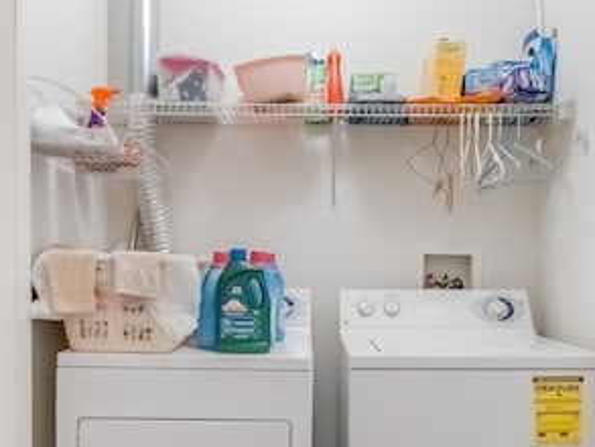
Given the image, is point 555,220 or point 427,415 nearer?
point 427,415

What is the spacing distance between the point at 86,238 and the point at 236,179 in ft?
2.12

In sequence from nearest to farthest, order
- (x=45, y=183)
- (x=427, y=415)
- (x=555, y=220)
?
(x=427, y=415)
(x=45, y=183)
(x=555, y=220)

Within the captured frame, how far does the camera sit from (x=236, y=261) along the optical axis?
1.68 meters

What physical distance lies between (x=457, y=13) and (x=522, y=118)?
1.91 ft

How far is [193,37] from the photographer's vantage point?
256 cm

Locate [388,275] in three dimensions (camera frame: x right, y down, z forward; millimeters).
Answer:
(386, 224, 2452)

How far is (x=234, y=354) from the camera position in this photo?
162cm

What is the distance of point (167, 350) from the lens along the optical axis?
1639 millimetres

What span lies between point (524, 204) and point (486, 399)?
3.75ft

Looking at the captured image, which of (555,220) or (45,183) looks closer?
(45,183)

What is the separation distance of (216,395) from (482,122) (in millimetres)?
1448

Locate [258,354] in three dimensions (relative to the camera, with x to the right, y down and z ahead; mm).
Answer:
(-106, 370, 1625)

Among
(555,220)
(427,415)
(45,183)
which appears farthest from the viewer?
(555,220)

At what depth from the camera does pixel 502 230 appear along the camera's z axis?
8.00ft

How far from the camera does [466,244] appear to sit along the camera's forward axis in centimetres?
244

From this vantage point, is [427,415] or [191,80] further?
[191,80]

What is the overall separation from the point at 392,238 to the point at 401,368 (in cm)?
97

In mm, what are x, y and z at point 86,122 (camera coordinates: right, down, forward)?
(-663, -308, 1927)

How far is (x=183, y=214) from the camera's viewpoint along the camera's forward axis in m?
2.49

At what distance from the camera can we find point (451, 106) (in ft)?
7.17

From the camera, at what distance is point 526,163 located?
2388 millimetres

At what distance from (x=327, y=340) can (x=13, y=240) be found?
4.46 feet
